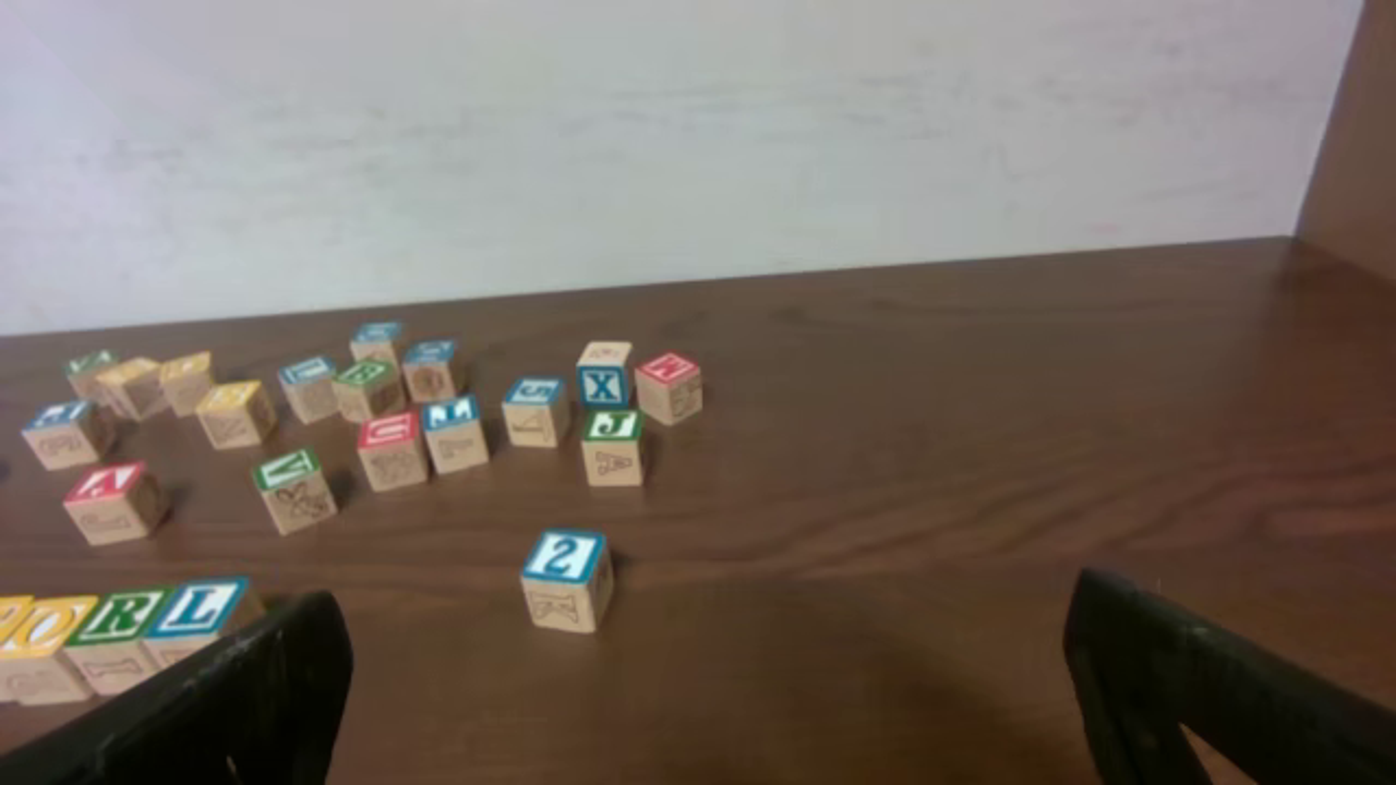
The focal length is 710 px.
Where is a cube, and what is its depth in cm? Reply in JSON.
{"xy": [293, 487], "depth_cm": 36.0}
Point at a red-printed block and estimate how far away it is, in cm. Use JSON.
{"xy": [389, 428], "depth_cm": 39.3}
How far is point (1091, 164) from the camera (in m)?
0.587
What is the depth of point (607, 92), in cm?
54.3
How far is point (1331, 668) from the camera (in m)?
0.263
